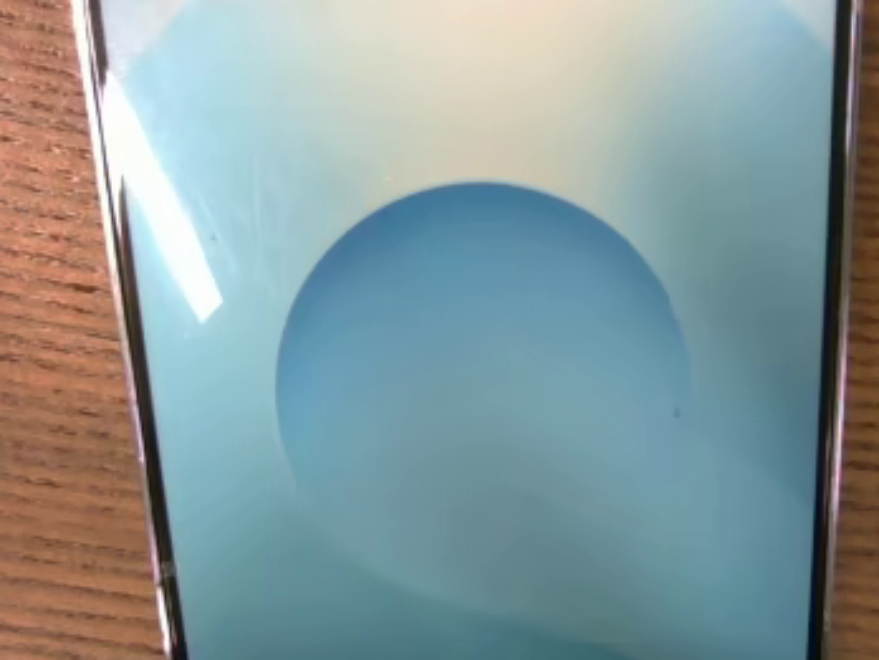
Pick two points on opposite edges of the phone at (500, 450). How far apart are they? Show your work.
Actual size: about 7.2 cm
Edges: (140, 450), (837, 450)
Size in pixels = 837 - 140 = 697 px
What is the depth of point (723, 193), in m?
0.077
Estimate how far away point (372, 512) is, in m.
0.083
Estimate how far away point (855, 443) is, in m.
0.090
